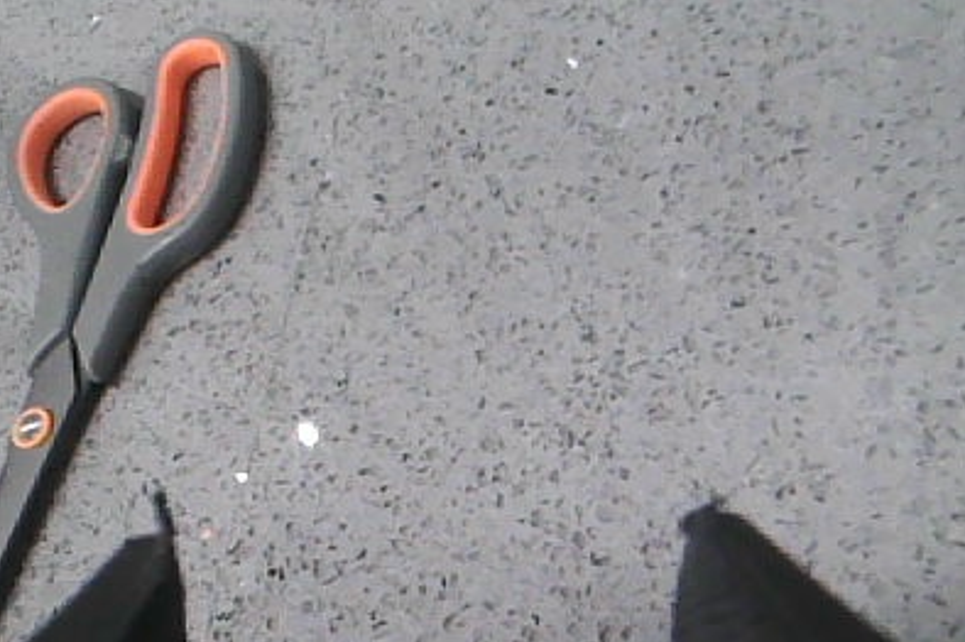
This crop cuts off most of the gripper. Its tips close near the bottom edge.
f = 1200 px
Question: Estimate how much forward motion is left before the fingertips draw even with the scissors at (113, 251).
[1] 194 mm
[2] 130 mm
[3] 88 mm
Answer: 1

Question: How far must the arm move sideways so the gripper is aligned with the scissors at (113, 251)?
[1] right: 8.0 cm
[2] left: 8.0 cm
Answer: 2

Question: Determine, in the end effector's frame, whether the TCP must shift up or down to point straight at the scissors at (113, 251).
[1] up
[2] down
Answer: 2

